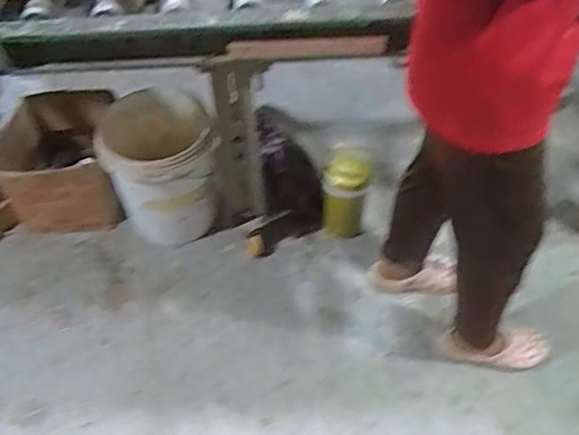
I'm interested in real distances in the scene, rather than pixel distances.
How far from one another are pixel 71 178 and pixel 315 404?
0.889 m

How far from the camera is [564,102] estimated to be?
1920 millimetres

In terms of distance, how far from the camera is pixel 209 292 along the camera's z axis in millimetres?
1554

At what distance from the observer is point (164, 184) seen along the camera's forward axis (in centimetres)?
145.6

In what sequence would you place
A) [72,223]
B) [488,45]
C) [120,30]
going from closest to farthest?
[488,45], [120,30], [72,223]

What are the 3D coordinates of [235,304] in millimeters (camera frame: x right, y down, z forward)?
(-150, 239, 1552)

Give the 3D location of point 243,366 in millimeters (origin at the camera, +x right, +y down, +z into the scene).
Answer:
(-121, 382, 1454)

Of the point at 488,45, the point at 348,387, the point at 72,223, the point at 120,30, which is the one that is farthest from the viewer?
the point at 72,223

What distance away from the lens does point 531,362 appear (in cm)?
143.9

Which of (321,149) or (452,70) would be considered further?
(321,149)

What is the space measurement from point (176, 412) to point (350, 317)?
1.715ft

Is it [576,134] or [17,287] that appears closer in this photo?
[17,287]

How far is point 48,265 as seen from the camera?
160.1 centimetres

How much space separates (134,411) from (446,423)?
748 mm

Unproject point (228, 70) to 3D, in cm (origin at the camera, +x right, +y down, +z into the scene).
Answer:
(-13.2, -31.3, 121.2)

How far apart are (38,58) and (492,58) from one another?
33.70 inches

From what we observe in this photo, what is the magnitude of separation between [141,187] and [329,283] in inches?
22.99

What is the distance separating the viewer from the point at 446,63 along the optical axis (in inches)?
34.93

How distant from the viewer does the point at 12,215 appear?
63.07 inches

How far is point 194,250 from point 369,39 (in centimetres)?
79.4

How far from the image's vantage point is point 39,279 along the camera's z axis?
1576mm

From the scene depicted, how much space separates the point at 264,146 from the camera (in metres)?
1.478

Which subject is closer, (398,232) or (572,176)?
(398,232)
